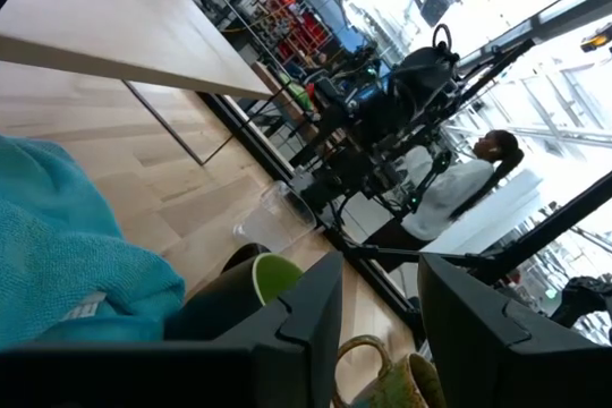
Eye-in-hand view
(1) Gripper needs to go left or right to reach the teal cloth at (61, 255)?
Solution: Left
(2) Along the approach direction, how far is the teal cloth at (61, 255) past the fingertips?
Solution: Around 0.099 meters
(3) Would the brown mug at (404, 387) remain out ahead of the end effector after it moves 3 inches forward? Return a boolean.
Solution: True
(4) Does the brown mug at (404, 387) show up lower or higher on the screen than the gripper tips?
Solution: Lower
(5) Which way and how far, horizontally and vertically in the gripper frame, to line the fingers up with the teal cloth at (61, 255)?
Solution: Left by 0.186 meters, then down by 0.047 meters
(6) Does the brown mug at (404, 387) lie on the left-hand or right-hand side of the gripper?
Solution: Right
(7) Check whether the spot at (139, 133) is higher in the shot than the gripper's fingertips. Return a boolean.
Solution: True
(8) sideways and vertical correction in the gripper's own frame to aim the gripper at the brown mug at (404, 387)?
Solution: Right by 0.035 meters, then down by 0.205 meters
